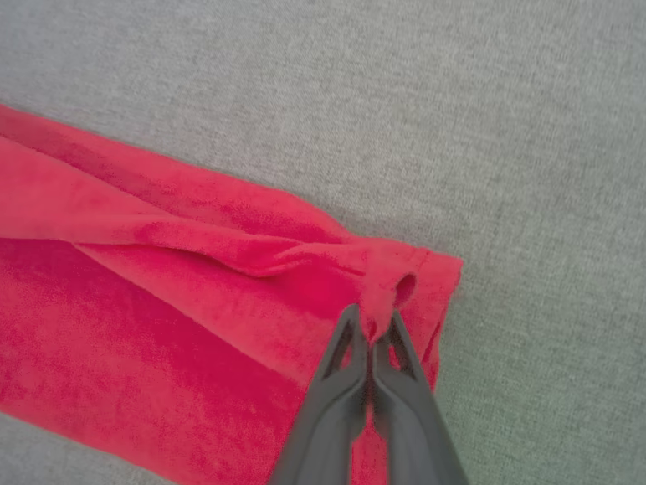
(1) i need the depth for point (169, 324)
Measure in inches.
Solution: 6.5 in
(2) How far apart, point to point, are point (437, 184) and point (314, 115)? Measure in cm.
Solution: 6.3 cm
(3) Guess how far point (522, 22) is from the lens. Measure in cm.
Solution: 18.0 cm
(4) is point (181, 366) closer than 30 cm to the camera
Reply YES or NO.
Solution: YES
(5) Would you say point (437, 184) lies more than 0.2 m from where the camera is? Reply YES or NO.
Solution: NO
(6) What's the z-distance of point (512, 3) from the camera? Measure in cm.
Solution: 18.4 cm
